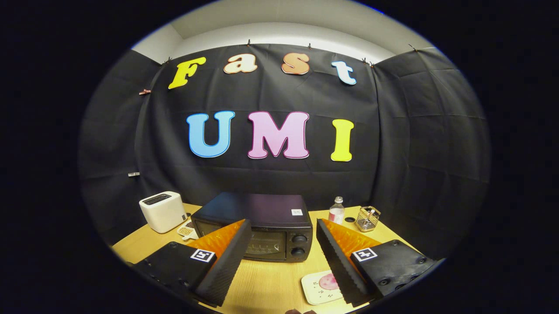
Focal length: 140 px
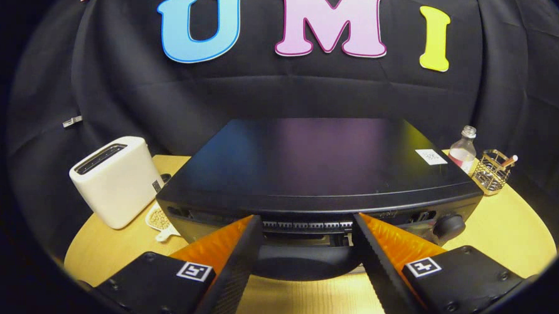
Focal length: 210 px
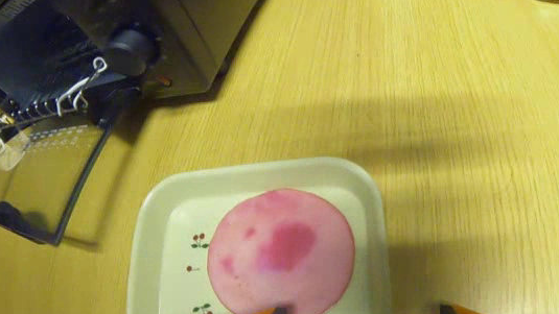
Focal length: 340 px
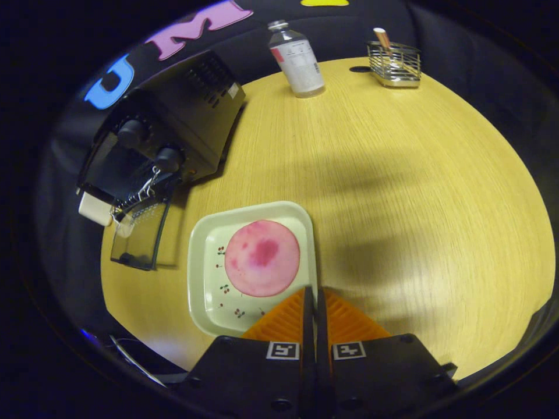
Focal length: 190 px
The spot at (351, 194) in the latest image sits 18.2 cm from the camera.
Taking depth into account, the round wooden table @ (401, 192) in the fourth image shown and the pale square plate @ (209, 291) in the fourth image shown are 24.9 cm apart.
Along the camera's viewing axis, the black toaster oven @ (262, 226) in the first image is 29.9 cm out.
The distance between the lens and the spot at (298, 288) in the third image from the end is 24.0 cm.
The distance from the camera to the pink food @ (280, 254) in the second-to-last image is 19.0 cm.
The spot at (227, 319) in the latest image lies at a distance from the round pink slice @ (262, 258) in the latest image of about 9.6 cm.
